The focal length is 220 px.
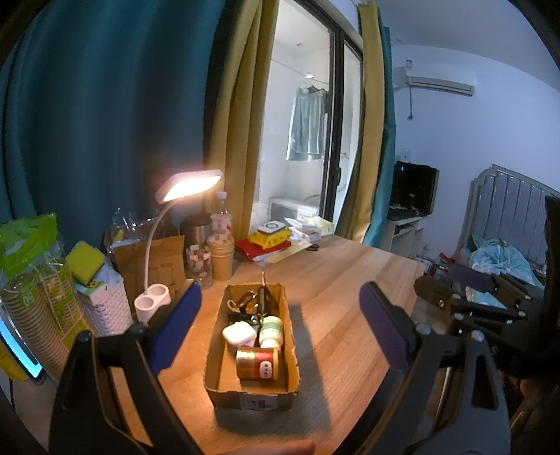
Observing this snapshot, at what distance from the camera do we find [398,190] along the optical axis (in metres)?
1.821

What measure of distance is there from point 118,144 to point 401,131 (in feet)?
7.965

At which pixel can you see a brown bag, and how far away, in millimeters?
[153, 259], 398 millimeters

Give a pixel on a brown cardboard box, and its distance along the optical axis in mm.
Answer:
(217, 350), 301 mm

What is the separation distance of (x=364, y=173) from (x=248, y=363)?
4.289 ft

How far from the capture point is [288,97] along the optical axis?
3.641 feet

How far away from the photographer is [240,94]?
556mm

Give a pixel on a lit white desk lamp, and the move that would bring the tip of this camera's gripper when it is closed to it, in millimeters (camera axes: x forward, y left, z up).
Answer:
(153,300), offset (215, 240, -108)

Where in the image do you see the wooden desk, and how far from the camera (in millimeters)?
(343, 280), 605 millimeters

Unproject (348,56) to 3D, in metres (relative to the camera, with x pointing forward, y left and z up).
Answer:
(1.380, -0.622, 1.500)

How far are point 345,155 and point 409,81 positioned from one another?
4.424 ft

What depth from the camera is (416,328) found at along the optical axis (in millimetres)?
68

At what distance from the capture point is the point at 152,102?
0.392 meters

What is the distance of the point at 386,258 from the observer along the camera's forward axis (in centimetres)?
73.4

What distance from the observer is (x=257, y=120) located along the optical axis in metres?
0.606

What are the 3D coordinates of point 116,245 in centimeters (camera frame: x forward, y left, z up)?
(33.5, 31.9, -3.7)

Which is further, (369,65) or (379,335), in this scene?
(369,65)

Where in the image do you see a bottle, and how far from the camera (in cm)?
(220, 217), 60.5 cm

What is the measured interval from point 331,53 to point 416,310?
2.047m

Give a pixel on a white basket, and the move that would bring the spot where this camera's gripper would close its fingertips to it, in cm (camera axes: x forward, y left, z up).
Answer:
(104, 308), offset (11.8, 28.7, -10.1)

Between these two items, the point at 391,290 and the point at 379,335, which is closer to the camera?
the point at 379,335

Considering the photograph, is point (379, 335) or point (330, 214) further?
point (330, 214)

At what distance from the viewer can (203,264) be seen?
49.7cm
